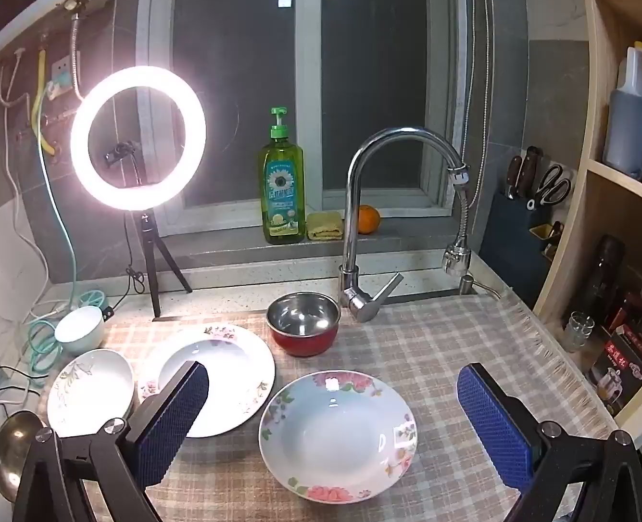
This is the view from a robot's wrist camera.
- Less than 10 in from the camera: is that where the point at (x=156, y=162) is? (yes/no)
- no
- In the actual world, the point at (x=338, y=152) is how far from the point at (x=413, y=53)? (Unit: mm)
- 339 mm
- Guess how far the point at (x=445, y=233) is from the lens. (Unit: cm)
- 68.9 cm
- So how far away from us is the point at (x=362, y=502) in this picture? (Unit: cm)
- 23.9 cm
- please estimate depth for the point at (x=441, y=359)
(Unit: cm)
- 41.3 cm
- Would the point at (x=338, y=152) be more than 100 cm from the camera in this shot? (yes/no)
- no
